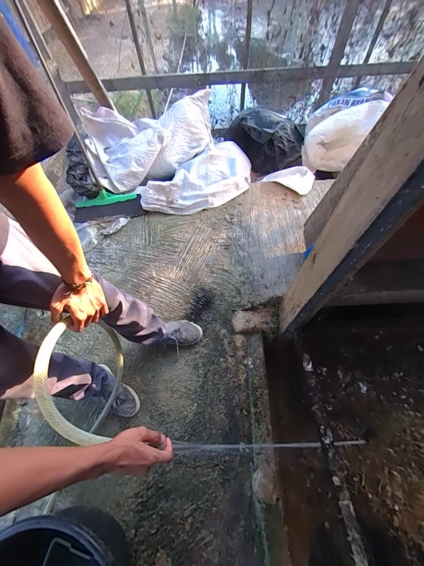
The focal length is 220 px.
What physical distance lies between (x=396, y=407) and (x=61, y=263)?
1428 millimetres

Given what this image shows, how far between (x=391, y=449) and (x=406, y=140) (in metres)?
1.237

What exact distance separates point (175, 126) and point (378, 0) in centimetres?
134.5

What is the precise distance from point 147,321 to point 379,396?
3.698 feet

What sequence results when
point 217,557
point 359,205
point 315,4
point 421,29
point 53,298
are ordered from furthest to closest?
point 315,4 > point 421,29 > point 217,557 > point 53,298 > point 359,205

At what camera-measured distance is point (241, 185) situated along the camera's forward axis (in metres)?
1.198

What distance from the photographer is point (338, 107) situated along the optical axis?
1211 mm

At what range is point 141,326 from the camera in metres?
0.771

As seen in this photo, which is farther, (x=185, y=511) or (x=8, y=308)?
(x=8, y=308)

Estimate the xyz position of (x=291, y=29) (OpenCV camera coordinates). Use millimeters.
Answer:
(601, -1908, 1645)

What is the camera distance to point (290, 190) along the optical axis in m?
1.211

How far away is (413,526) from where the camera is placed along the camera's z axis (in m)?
0.865

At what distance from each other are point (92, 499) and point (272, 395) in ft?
2.796

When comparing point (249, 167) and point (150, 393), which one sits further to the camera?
point (249, 167)

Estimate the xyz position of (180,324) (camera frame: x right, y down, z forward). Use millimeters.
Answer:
(-142, 184, 972)

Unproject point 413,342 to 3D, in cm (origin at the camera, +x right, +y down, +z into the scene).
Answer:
(104.0, 30.8, 112.6)

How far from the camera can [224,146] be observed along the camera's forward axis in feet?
4.395

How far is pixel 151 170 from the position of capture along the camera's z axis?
1291 millimetres

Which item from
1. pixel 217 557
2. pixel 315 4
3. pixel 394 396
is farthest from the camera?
pixel 315 4

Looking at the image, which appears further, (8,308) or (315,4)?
(315,4)

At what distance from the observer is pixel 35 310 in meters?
1.078

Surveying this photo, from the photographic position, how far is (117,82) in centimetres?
149.7

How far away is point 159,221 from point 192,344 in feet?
2.238
